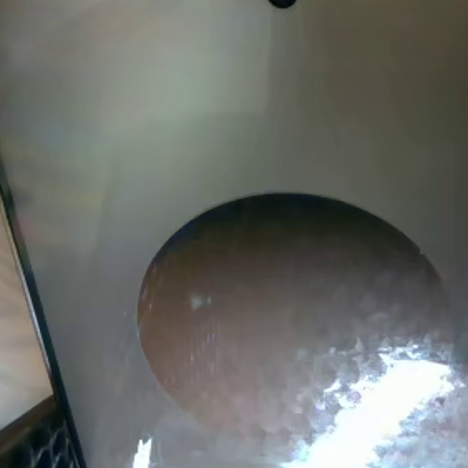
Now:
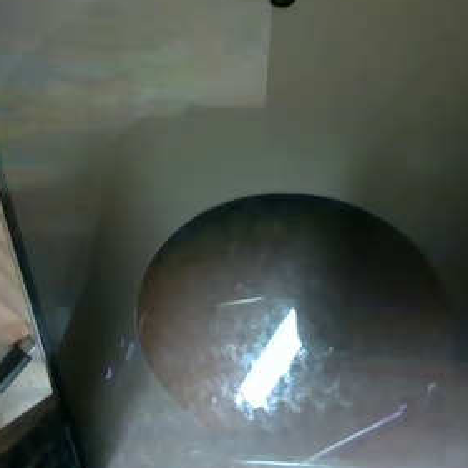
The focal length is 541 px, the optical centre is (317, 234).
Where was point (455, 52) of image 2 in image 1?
moved
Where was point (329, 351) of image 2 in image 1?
moved
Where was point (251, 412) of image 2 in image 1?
moved
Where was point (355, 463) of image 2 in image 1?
moved
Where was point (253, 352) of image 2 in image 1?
moved
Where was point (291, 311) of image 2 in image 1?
moved
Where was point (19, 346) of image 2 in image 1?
out of view
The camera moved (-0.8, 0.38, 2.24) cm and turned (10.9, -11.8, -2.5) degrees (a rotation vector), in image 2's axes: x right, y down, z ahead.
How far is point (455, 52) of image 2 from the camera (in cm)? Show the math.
In image 1: it moved, so can't triangulate
Depth ≈ 6.1 cm
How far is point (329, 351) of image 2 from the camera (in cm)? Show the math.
In image 1: it moved, so can't triangulate
Depth ≈ 7.8 cm
